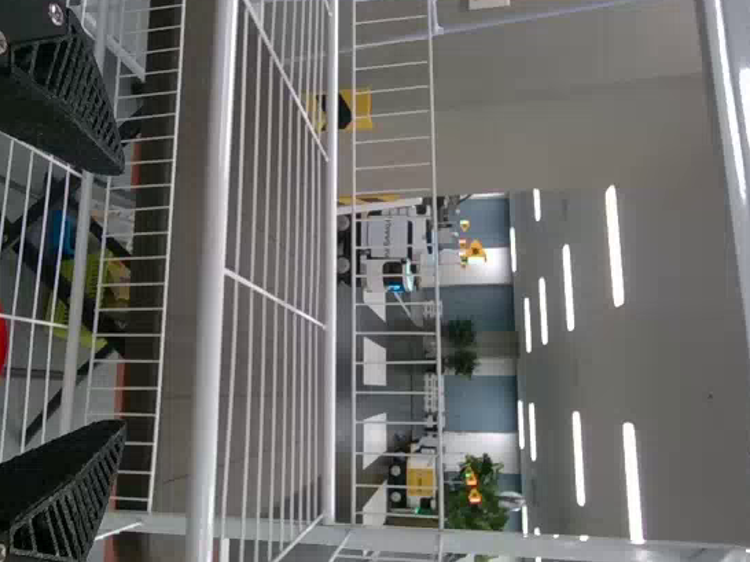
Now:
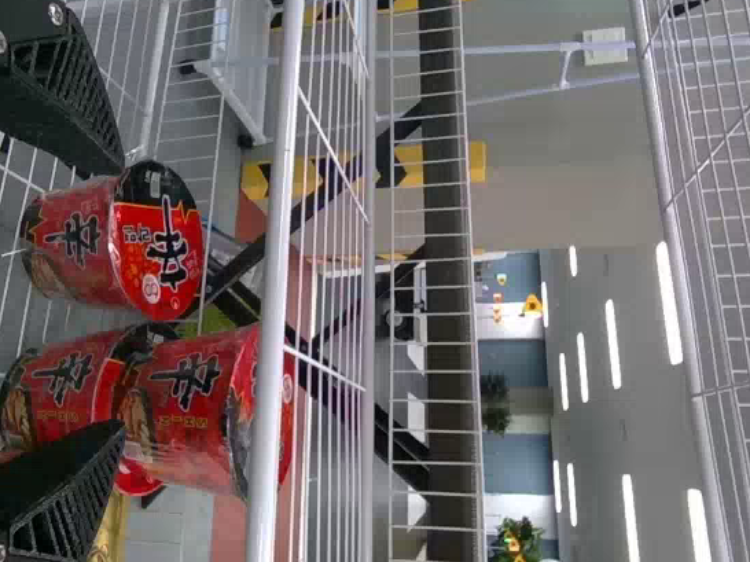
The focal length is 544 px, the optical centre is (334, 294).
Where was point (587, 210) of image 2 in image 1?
[549, 152]
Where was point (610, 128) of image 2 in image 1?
[574, 67]
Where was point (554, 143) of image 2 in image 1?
[519, 82]
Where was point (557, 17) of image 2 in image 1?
out of view
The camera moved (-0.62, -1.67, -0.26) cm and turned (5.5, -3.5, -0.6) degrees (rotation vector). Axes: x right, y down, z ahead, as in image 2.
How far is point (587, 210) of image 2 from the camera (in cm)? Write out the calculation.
Match in image 1: (549, 152)
Lens distortion: small
Corrected for the turn = (549, 152) rotated by (-5.5, 3.5, 0.6) degrees = (585, 206)
Shift in y = 206 - 210 = -4 px, too small to triangulate
Estimated depth ~ 187.9 cm
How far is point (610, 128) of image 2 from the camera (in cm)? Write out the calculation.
Match in image 1: (574, 67)
Lens distortion: small
Corrected for the turn = (574, 67) rotated by (-5.5, 3.5, 0.6) degrees = (608, 123)
Shift in y = 123 - 128 = -5 px, too small to triangulate
Estimated depth ~ 154.1 cm
